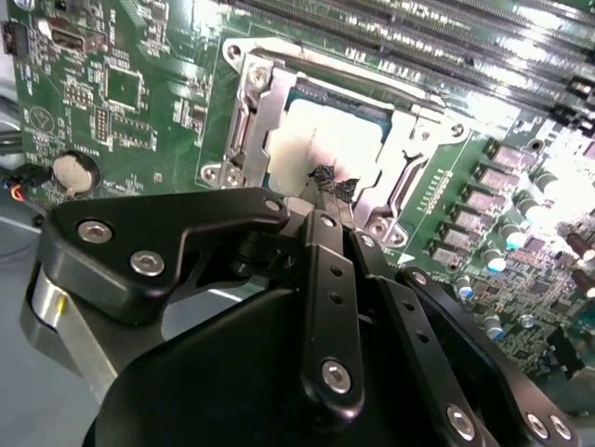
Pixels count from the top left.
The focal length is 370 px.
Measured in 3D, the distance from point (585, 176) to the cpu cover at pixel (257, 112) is 14 centimeters.
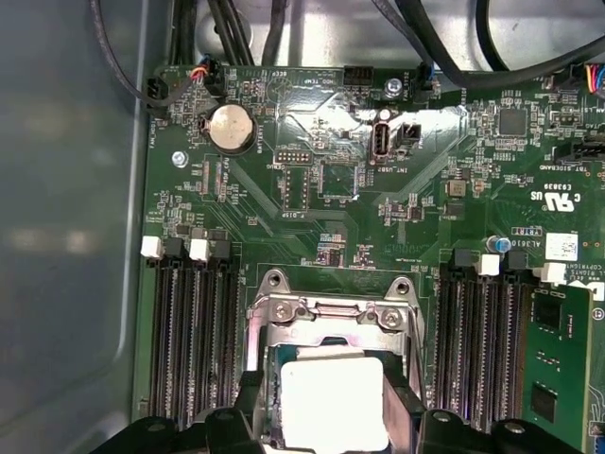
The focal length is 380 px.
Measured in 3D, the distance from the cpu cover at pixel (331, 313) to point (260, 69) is 11 centimeters.
